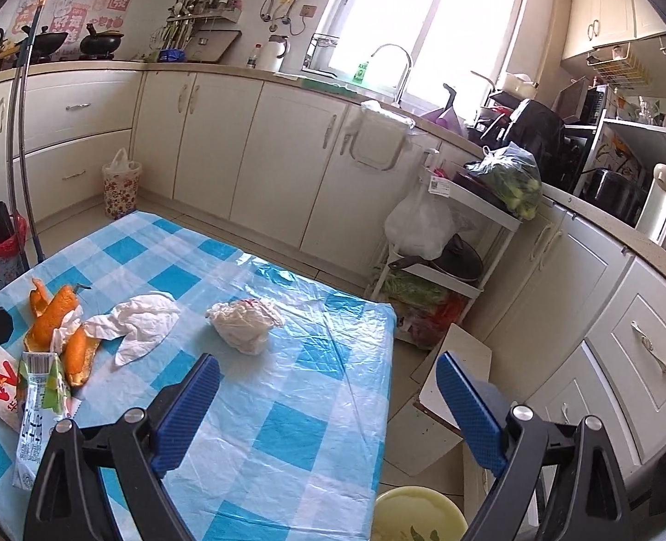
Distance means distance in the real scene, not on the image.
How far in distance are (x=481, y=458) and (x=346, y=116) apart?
1.09m

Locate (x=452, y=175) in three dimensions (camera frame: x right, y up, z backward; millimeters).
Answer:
(446, 356, -947)

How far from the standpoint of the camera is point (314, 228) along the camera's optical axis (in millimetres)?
1183

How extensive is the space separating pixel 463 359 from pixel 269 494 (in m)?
0.65

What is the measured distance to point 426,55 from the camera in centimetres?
120.2

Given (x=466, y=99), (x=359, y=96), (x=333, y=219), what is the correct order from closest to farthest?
(x=359, y=96)
(x=333, y=219)
(x=466, y=99)

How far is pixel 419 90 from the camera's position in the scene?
1.28 m

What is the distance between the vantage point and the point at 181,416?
71 millimetres

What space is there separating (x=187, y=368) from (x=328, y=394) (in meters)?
0.15

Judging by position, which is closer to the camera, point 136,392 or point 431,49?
point 136,392

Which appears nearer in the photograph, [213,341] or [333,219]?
[213,341]

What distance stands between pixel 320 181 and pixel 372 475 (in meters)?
1.03

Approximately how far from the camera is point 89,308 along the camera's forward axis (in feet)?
0.78

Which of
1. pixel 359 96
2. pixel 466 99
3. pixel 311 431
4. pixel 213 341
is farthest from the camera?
pixel 466 99

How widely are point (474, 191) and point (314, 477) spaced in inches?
33.24

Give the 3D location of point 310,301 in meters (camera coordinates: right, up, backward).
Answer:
(-0.031, -0.043, -0.393)

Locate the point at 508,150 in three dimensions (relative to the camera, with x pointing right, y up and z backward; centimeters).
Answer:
(53.5, 36.8, -68.7)

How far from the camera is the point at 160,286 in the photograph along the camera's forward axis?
0.32 m

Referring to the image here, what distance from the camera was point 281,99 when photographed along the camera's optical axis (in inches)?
38.07

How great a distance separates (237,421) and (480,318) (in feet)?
3.11

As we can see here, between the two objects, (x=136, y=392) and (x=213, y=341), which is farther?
(x=213, y=341)

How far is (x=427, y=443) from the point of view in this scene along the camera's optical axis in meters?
0.55

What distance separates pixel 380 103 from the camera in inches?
34.40
